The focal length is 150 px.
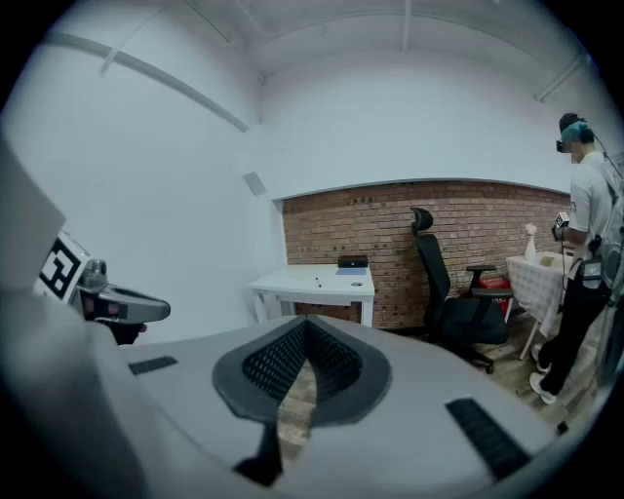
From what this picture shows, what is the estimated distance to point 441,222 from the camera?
1015 mm

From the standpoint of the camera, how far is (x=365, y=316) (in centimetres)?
74.4

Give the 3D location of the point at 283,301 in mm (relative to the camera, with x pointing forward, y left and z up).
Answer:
(1440, 279, -569)

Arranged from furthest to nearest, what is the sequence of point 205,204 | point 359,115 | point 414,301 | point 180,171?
point 414,301, point 359,115, point 205,204, point 180,171

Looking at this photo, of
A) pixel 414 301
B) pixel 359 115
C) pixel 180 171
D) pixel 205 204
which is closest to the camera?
pixel 180 171

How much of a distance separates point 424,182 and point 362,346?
1.49 meters

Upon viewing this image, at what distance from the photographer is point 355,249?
1.29 meters

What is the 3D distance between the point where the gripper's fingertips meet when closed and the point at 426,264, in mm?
941

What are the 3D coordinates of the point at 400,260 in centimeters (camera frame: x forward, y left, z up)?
(116.4, -78.1, -12.7)

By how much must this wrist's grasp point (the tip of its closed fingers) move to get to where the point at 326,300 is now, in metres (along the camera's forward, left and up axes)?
(0.737, -0.100, -0.272)

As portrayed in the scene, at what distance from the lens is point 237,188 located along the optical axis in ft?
3.70

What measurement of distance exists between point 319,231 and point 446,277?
1139mm

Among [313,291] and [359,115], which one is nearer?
[313,291]

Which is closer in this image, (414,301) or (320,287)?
(320,287)

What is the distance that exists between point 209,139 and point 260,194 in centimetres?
63.9

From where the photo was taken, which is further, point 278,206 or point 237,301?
point 278,206

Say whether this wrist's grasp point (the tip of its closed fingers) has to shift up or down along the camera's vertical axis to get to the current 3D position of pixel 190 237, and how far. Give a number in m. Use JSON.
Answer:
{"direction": "up", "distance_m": 0.107}

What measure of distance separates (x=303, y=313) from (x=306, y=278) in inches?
28.27

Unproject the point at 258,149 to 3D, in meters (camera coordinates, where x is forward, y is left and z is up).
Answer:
(1.345, 0.544, 1.020)

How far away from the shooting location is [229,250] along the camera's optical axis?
3.415 ft

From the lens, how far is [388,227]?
117.5 cm

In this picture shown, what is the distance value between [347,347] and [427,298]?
1534 mm

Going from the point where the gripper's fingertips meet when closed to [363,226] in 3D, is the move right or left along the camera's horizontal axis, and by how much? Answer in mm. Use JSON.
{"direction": "right", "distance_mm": 470}

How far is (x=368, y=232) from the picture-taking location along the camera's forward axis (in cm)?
123.8

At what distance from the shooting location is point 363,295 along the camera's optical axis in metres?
0.72

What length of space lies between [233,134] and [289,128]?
0.53m

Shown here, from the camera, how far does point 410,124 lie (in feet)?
2.87
